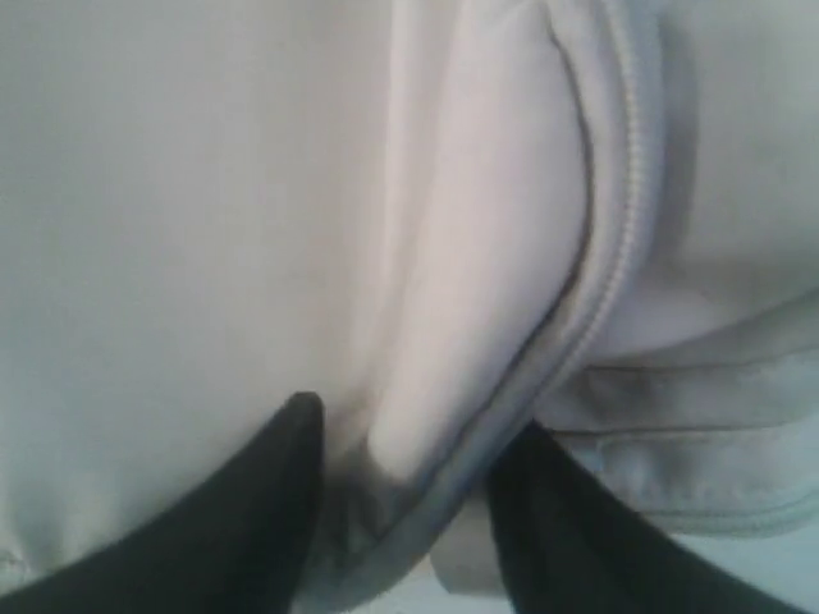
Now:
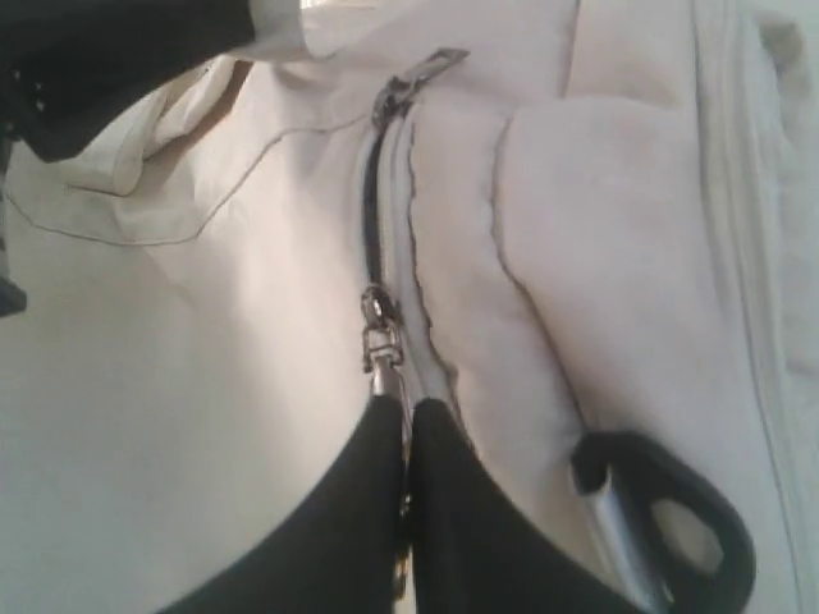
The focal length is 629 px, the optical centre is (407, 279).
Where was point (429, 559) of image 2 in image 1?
on the gripper
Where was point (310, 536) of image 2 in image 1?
on the gripper
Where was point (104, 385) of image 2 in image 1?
out of view
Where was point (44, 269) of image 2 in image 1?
out of view
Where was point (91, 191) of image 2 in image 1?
out of view
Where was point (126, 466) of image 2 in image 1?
out of view
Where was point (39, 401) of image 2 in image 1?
out of view
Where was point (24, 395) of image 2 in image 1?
out of view
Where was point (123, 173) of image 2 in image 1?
out of view
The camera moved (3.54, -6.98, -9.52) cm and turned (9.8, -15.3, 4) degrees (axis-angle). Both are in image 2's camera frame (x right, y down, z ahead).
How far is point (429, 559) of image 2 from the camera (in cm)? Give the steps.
Same point in image 1: it moves with the camera, so can't triangulate
Estimated depth ≈ 7.9 cm
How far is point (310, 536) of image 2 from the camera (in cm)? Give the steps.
Same point in image 1: it moves with the camera, so can't triangulate
Estimated depth ≈ 7.2 cm
